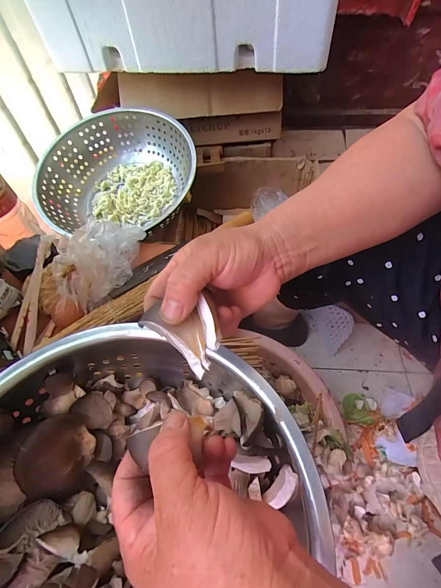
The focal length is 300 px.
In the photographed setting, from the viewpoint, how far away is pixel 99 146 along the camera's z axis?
2.323ft

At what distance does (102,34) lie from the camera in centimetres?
58.2

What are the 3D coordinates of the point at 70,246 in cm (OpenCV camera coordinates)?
(-21.4, -6.7, 43.2)

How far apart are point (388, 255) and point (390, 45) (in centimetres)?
112.6

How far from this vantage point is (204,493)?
15.1cm

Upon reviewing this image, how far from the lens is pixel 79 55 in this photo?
63.4 centimetres

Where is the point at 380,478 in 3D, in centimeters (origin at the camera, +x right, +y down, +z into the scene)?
(30.5, 35.2, 57.5)

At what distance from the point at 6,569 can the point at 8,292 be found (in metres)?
0.346

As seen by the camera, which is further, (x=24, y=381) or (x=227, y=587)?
(x=24, y=381)

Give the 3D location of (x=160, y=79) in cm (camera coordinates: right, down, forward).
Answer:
(-12.5, -44.9, 63.3)

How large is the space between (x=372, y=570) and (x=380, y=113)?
1.387m

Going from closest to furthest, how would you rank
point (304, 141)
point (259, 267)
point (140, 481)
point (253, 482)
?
point (140, 481) → point (259, 267) → point (253, 482) → point (304, 141)

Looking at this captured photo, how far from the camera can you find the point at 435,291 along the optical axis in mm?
342

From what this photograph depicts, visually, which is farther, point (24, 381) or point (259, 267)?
point (24, 381)

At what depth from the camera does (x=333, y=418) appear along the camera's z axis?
0.485m

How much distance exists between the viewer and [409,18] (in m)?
0.941

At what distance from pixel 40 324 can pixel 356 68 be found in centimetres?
128.2

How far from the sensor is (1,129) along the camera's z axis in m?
0.604

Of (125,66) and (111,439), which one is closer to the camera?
(111,439)

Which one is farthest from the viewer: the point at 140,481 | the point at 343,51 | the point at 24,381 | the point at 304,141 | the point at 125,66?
the point at 304,141

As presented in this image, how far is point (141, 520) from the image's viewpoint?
0.554ft

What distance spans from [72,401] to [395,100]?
143.5cm

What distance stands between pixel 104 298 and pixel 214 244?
11.98 inches
